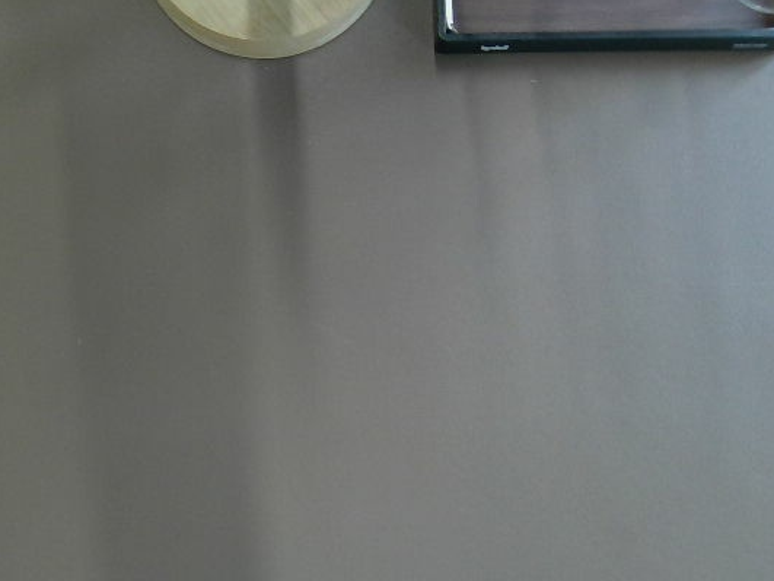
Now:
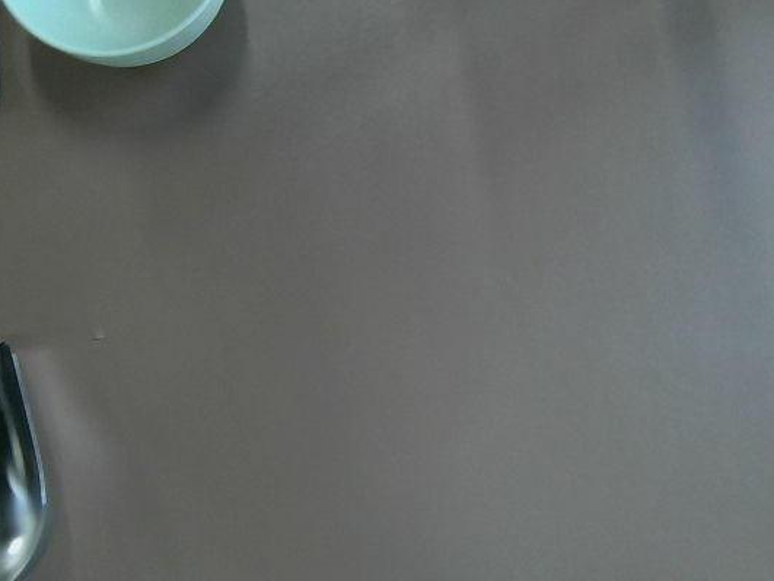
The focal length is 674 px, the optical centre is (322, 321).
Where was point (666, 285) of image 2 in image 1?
[232, 355]
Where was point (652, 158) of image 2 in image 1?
[229, 230]
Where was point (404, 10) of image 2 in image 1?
[6, 66]
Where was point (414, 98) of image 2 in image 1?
[8, 153]
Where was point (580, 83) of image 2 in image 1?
[168, 152]
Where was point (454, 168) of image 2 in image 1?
[39, 226]
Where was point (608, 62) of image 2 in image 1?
[197, 133]
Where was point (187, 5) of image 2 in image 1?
out of view
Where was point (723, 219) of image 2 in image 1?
[291, 295]
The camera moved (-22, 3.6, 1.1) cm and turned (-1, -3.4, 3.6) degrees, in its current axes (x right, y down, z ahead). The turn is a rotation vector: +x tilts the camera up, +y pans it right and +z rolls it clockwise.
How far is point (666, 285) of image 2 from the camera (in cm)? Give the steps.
Match in image 1: (232, 355)
Lens distortion: small
Corrected for the turn = (232, 355) rotated by (1, 3.4, -3.6) degrees = (274, 347)
Parallax in x = 274 - 666 = -392 px
Pixels from centre = 274 - 322 = -48 px
Depth = (focal length * move right - pixels from centre * move ahead) / parallax = (674 * (-22) - (-48) * 1.1) / (-392) = (-14828 - (-52.8)) / (-392) = -14775.2 / (-392) = 37.7 cm
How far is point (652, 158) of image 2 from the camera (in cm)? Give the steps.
Match in image 1: (229, 230)
Lens distortion: small
Corrected for the turn = (229, 230) rotated by (1, 3.4, -3.6) degrees = (263, 223)
Parallax in x = 263 - 652 = -389 px
Pixels from centre = 263 - 322 = -59 px
Depth = (focal length * move right - pixels from centre * move ahead) / parallax = (674 * (-22) - (-59) * 1.1) / (-389) = (-14828 - (-64.9)) / (-389) = -14763.1 / (-389) = 38.0 cm
